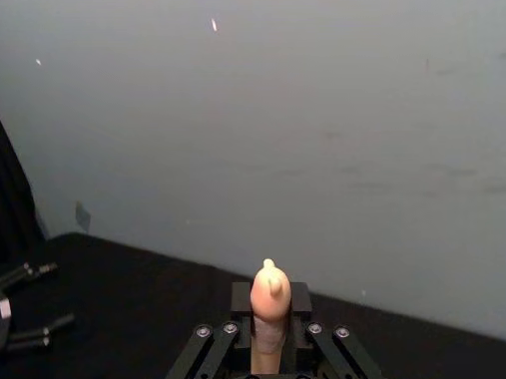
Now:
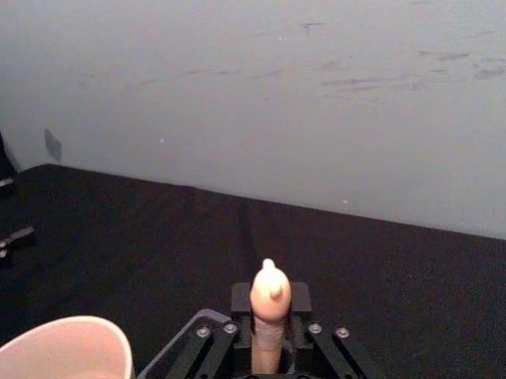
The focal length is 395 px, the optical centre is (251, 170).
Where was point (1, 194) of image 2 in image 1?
[45, 279]
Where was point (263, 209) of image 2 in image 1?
hidden
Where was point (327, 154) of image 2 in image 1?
[346, 247]
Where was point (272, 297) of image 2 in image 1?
moved
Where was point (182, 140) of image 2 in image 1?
[207, 222]
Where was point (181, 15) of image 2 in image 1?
[214, 116]
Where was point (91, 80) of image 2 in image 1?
[126, 162]
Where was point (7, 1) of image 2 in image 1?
[57, 90]
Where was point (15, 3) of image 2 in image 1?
[64, 92]
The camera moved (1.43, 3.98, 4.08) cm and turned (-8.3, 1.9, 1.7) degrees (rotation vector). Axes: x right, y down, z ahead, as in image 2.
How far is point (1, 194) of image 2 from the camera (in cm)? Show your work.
Same point in image 1: (45, 279)
Lens distortion: small
Corrected for the turn = (45, 279) rotated by (8.3, -1.9, -1.7) degrees = (37, 227)
Shift in x = 37 − 1 = 36 px
Pixels from centre = 37 − 251 = -214 px
Depth = (focal length × move right − pixels from centre × move ahead) / shift = (395 × 1.43 − (-214) × 4.08) / 36 = (564.85 − (-873.12)) / 36 = 1437.97 / 36 = 39.9 cm
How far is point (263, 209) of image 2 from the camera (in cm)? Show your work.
Same point in image 1: hidden, so can't triangulate
Depth ≈ 50.9 cm
